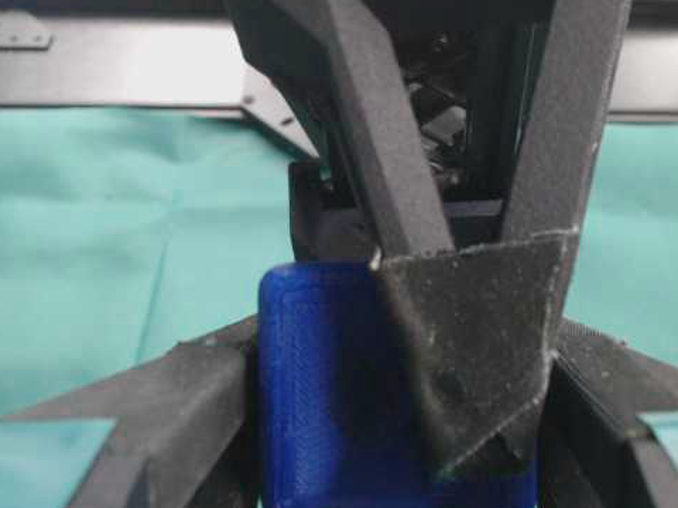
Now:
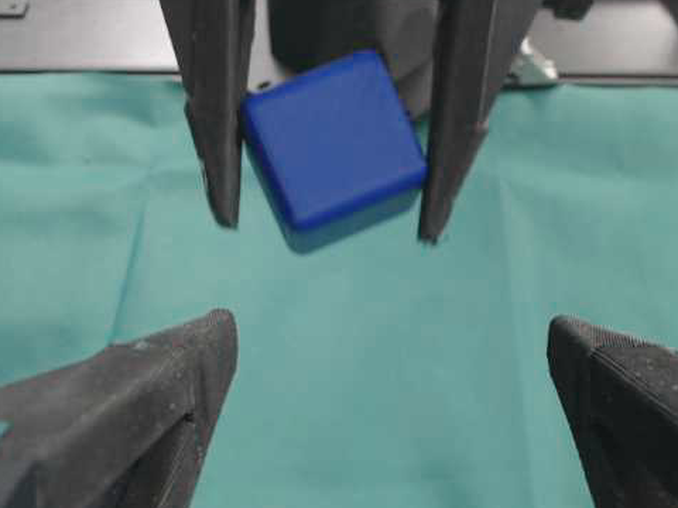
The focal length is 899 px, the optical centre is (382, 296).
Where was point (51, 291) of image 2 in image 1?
[71, 330]
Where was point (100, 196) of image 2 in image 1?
[122, 233]
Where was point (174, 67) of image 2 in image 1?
[197, 101]
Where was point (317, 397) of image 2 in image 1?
hidden
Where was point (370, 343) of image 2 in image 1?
hidden
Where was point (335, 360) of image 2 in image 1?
hidden
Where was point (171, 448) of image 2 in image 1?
on the gripper
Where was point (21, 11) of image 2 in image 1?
[46, 44]
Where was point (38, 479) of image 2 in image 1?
on the gripper
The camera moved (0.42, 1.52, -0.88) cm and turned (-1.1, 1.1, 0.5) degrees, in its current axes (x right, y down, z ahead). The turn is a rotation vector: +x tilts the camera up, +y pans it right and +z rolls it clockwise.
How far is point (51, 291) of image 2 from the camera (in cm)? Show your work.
In image 1: (71, 330)
Lens distortion: small
With the camera's turn undone = (71, 330) rotated by (1.1, -1.1, -0.5) degrees = (52, 316)
Parallax in y = 316 − 291 = 25 px
Pixels from centre = 316 − 296 = 20 px
Depth = (focal length × move down − pixels from centre × move ahead) ÷ parallax = (899 × 1.52 − 20 × (-0.88)) ÷ 25 = (1366.48 − (-17.6)) ÷ 25 = 1384.08 ÷ 25 = 55.4 cm
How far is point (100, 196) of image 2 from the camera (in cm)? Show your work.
In image 1: (122, 233)
Lens distortion: small
With the camera's turn undone = (122, 233) rotated by (1.1, -1.1, -0.5) degrees = (102, 218)
Parallax in y = 218 − 196 = 22 px
Pixels from centre = 218 − 296 = -78 px
Depth = (focal length × move down − pixels from centre × move ahead) ÷ parallax = (899 × 1.52 − (-78) × (-0.88)) ÷ 22 = (1366.48 − 68.64) ÷ 22 = 1297.84 ÷ 22 = 59.0 cm
